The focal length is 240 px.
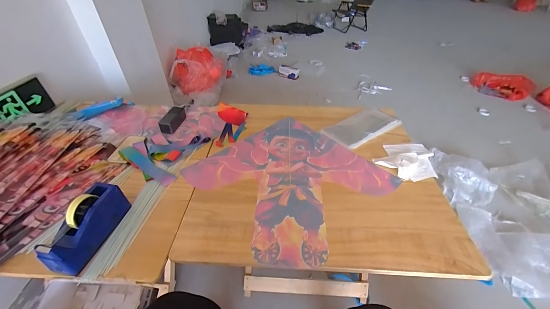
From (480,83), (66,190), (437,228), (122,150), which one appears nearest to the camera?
(437,228)

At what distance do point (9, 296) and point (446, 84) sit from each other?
3.09 metres

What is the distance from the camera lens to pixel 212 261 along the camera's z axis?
0.58 m

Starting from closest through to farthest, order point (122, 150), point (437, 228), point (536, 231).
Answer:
point (437, 228), point (122, 150), point (536, 231)

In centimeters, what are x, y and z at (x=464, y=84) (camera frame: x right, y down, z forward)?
(171.6, -63.4, 218.1)

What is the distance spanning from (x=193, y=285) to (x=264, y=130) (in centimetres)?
71.7

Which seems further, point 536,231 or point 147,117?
point 536,231

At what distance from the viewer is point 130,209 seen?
685 mm

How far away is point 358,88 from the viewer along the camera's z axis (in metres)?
2.25

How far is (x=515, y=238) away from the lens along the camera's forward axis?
1.13 meters

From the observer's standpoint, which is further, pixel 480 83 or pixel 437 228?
pixel 480 83

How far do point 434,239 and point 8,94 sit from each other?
4.936ft

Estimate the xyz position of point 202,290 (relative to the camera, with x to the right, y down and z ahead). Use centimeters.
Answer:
(-30.3, 57.0, 100.7)

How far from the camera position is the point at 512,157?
4.858 ft

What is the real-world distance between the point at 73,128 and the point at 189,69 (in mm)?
1268

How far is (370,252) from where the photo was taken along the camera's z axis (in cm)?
59.7

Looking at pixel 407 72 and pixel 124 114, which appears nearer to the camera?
pixel 124 114

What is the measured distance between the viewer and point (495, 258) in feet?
3.42

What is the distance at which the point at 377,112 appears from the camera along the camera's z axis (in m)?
1.08

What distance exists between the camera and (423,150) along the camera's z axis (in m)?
0.88

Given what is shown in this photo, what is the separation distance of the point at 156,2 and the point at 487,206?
8.254ft

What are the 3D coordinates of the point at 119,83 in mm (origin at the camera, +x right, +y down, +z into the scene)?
(-1002, -458, 1549)

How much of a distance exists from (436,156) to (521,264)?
26.61 inches
